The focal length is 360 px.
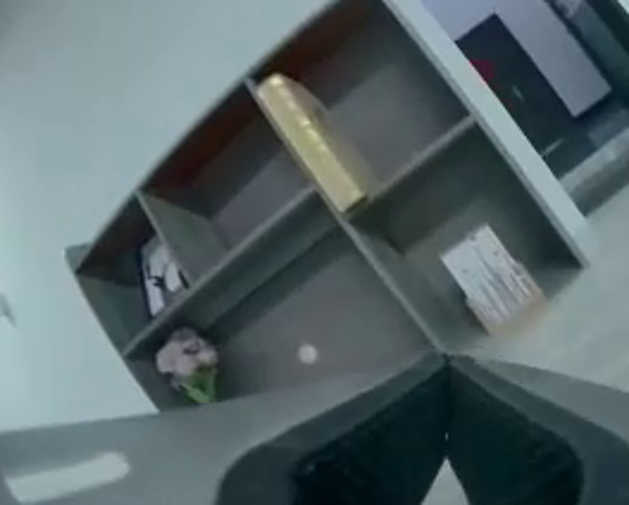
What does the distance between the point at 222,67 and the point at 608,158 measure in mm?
2970

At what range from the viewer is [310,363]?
812 mm

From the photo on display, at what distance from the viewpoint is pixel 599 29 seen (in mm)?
2175

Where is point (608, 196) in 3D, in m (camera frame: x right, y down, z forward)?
(2.247, -0.362, 2.149)

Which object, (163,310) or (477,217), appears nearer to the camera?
(477,217)

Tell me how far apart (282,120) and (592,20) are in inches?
140.04

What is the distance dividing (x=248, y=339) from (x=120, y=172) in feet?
1.715

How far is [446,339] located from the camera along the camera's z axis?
56.1cm

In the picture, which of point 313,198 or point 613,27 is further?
point 613,27

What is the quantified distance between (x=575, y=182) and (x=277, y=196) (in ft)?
8.922

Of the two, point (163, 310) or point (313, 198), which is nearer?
point (313, 198)

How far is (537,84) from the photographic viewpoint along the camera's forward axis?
271.1 cm

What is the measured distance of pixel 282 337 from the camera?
0.823m

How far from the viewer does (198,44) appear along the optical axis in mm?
751

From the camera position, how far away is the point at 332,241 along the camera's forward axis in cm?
71.7

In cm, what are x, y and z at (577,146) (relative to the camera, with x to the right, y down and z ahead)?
(236.2, -92.5, 258.6)

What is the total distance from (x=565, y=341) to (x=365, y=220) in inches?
14.73

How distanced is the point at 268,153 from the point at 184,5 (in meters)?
0.423

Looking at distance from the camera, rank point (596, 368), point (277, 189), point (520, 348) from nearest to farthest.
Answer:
point (596, 368) → point (520, 348) → point (277, 189)

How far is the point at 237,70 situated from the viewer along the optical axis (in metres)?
0.723

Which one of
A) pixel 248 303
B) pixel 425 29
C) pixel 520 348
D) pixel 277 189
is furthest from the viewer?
pixel 248 303

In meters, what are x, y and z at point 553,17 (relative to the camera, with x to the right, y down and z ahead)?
(2.168, -2.255, 2.442)

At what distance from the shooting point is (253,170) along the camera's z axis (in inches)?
29.52
